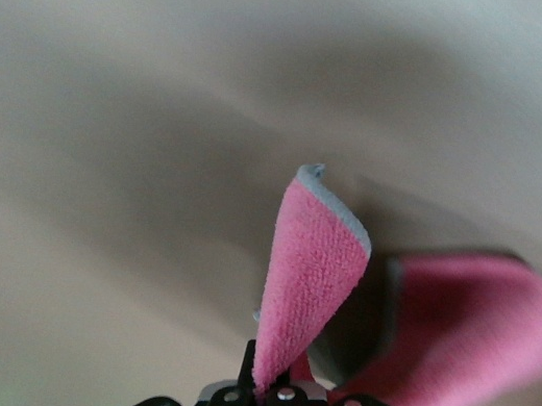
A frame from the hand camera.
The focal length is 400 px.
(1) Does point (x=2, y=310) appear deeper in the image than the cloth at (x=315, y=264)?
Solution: yes
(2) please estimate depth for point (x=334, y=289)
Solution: 13.6 cm
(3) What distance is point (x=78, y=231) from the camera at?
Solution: 27.5 cm
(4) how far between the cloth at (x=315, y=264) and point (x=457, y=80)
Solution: 10.6 cm
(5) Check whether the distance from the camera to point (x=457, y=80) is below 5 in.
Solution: no
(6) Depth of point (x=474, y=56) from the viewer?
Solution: 16.7 cm
